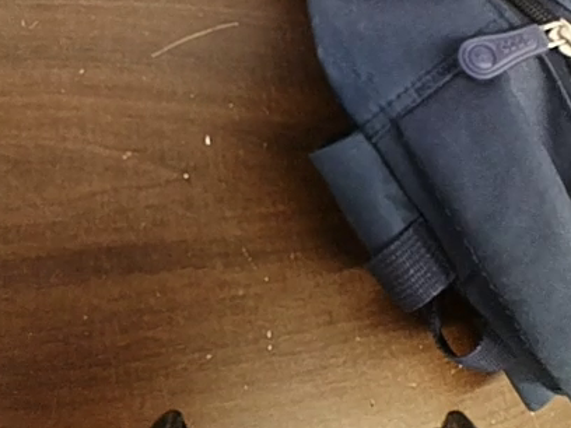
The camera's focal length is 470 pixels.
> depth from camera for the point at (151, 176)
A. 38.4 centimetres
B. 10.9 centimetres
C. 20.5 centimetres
C.
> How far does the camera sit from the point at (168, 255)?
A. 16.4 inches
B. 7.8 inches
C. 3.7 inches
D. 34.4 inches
B.
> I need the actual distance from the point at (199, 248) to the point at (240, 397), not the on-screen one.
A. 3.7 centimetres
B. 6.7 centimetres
B.
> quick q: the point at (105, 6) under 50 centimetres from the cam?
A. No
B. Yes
B.
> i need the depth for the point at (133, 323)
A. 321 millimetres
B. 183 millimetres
B.
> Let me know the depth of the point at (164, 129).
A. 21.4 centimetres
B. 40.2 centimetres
A.
